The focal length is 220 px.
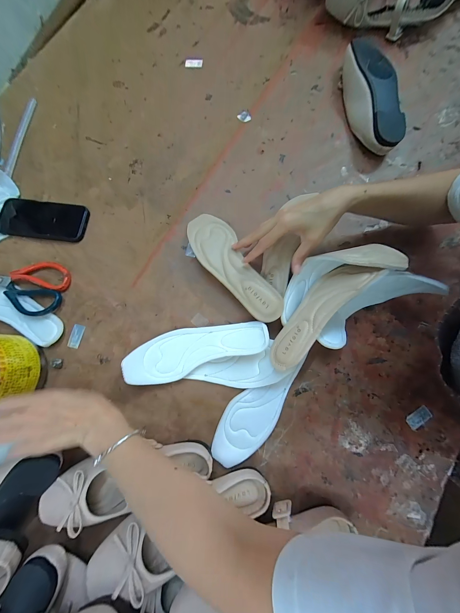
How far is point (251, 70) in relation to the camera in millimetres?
483

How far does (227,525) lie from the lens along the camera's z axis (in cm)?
20.1

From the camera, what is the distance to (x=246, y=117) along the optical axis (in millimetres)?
467

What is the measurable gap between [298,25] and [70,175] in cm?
63.2

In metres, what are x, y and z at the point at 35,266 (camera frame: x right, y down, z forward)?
(-0.362, -0.074, 0.409)

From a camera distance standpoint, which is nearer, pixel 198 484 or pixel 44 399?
pixel 198 484

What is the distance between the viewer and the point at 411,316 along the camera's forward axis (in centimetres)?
38.0

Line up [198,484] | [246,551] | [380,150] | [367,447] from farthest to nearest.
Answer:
[380,150]
[367,447]
[198,484]
[246,551]

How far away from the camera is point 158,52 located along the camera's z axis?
530mm

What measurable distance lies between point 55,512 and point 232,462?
0.254 meters

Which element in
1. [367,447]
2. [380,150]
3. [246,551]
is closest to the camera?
[246,551]

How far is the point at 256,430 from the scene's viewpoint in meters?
0.350

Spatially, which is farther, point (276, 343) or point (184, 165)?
point (184, 165)

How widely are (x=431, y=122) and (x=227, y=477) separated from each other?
76.1cm

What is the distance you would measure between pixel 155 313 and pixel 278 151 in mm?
408

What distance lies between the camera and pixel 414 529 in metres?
0.323

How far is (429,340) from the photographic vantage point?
1.210 feet

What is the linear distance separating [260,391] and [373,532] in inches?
9.98

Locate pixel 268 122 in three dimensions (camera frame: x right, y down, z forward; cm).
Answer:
(8.1, -38.4, 45.9)

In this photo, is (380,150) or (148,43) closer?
(380,150)

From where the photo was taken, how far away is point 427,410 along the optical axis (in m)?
0.353

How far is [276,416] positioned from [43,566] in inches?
13.86

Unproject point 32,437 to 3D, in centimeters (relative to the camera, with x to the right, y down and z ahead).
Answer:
(-24.4, 16.2, 27.2)
